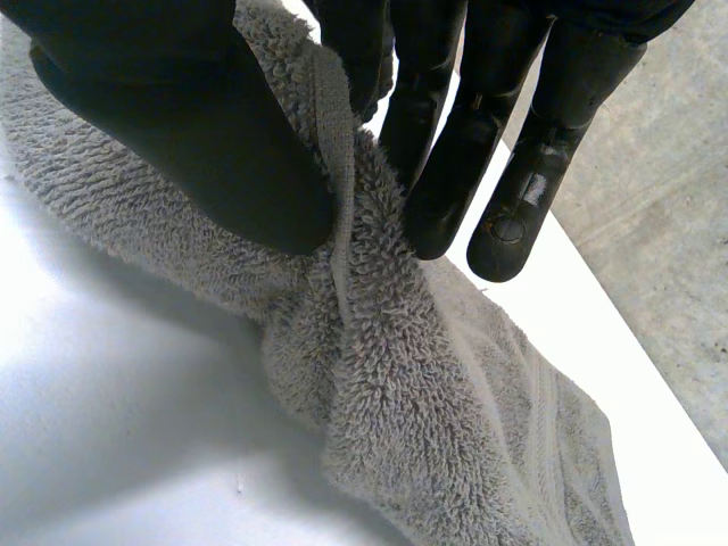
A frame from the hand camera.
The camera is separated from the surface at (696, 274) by 0.57 m.
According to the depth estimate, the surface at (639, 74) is 0.62 m from the camera.
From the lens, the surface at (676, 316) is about 0.59 m away.
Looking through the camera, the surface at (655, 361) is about 0.60 m away.
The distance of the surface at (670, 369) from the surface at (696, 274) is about 0.13 m.
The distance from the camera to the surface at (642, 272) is 0.62 m.
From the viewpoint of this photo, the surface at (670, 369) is 0.59 m away.
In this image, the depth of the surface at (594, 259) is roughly 0.66 m.
